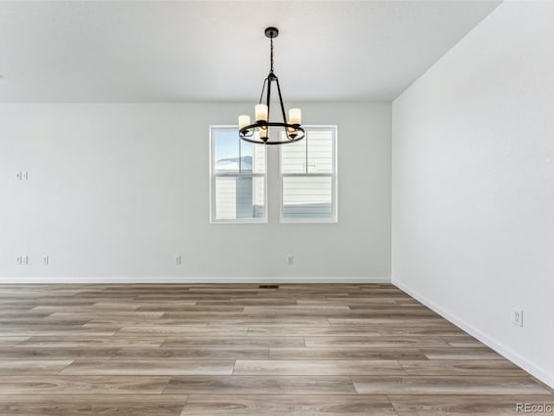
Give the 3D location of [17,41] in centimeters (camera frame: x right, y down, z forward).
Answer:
(-248, -158, 271)

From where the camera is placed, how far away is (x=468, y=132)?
2740mm

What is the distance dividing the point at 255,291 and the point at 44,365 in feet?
7.82

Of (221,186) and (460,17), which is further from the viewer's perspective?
(221,186)

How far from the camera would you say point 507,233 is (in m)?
2.27

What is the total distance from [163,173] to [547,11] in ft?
14.2

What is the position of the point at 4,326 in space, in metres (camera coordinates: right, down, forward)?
(-2.66, 1.16, 2.77)

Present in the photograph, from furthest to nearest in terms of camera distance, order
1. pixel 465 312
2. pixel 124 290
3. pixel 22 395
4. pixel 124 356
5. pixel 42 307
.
1. pixel 124 290
2. pixel 42 307
3. pixel 465 312
4. pixel 124 356
5. pixel 22 395

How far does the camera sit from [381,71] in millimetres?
3492

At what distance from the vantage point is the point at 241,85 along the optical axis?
3777 mm

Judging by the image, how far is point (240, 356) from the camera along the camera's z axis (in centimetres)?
223

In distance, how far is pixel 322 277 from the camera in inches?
177

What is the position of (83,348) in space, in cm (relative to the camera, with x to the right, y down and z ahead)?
(-158, 114, 234)

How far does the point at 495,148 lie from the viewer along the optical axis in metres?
2.39

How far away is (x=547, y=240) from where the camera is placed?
6.37ft

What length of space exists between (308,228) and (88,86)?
3598 mm

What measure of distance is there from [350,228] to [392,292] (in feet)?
3.51

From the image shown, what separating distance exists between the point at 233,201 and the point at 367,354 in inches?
116

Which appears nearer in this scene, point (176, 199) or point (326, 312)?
point (326, 312)

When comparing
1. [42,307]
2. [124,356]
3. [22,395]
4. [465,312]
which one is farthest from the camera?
[42,307]

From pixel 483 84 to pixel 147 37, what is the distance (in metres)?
3.00

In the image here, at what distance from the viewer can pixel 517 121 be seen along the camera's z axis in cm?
218

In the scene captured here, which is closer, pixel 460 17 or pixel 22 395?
pixel 22 395
